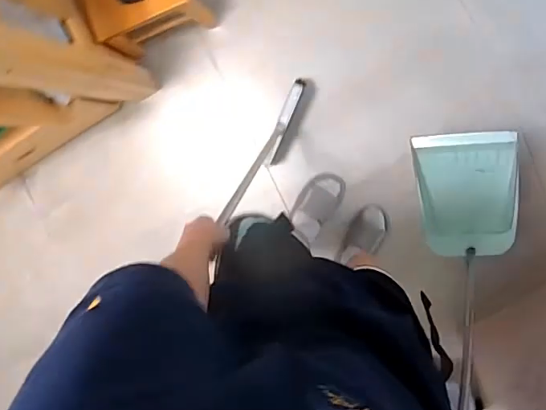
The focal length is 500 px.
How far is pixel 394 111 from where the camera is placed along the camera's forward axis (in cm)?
145.7

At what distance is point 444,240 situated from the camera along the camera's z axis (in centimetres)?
113.3

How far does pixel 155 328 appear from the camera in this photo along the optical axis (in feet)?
0.850

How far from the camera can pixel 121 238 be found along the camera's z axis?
1.445 m

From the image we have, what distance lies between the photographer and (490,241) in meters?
1.092

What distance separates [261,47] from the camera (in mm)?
1457

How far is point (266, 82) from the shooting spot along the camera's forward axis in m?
1.457
